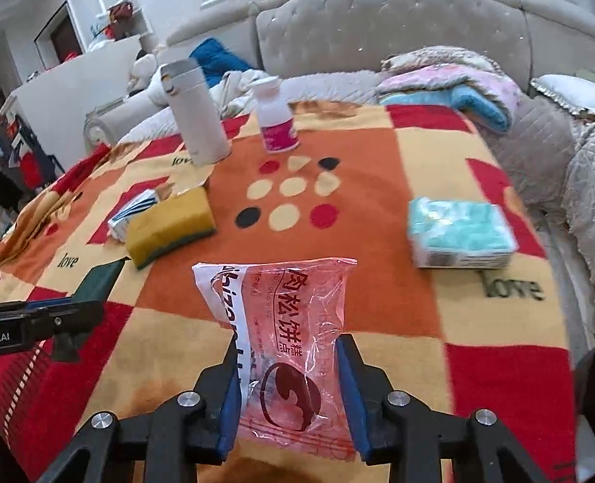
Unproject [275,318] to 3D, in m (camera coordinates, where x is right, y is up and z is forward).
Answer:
(-0.008, -0.029, 0.108)

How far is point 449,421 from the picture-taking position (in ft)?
0.22

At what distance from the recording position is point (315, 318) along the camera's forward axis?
109mm

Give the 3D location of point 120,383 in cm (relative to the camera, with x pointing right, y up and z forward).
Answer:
(-13.6, -10.7, 17.8)

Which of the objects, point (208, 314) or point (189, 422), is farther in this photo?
point (208, 314)

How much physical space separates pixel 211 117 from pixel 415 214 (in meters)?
0.34

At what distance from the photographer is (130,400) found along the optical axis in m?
0.17

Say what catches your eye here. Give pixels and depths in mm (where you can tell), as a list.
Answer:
- tufted headboard (389,19)
- teal tissue pack (461,234): 186 mm
- pink transparent snack wrapper (285,331)

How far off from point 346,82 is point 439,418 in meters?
1.28

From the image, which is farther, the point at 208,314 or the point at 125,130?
the point at 125,130

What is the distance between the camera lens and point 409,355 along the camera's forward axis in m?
0.15

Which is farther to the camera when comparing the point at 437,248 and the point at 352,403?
the point at 437,248

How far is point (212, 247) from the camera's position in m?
0.28

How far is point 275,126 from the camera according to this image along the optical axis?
384 millimetres

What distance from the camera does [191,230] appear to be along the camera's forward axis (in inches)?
11.14

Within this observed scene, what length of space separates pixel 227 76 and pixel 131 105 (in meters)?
0.76

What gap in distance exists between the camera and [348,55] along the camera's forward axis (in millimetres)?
1284

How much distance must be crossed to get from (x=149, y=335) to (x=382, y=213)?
226mm
